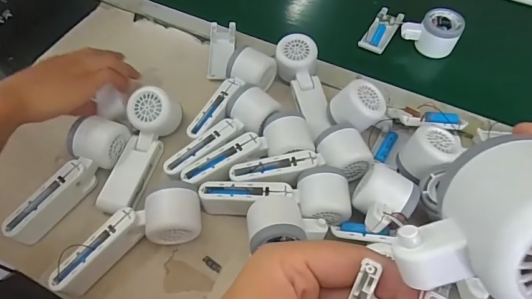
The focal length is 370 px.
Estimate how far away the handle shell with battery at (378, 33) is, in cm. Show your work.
Edge pixels: (399, 13), (373, 52)
Real span: about 7.9 cm
Span in pixels = sqrt((399 - 373)^2 + (52 - 13)^2) = 47 px
Distance = focal length * real span / span in pixels = 370 * 7.9 / 47 = 62.2 cm
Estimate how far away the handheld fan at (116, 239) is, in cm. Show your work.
Edge pixels: (48, 279), (200, 203)
Real span: about 18.4 cm
Span in pixels = sqrt((200 - 48)^2 + (279 - 203)^2) = 170 px
Distance = focal length * real span / span in pixels = 370 * 18.4 / 170 = 40.0 cm
